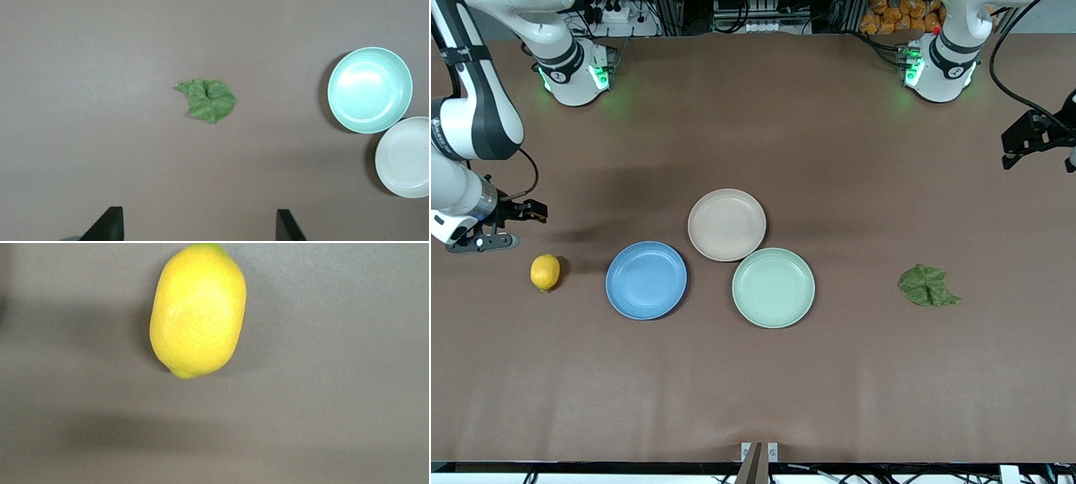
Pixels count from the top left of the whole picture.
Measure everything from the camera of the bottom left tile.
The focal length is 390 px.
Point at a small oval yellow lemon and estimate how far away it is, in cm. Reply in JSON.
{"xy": [197, 307], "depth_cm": 22.7}
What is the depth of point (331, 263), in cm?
27.6
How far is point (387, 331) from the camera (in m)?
0.289
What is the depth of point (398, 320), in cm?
28.7
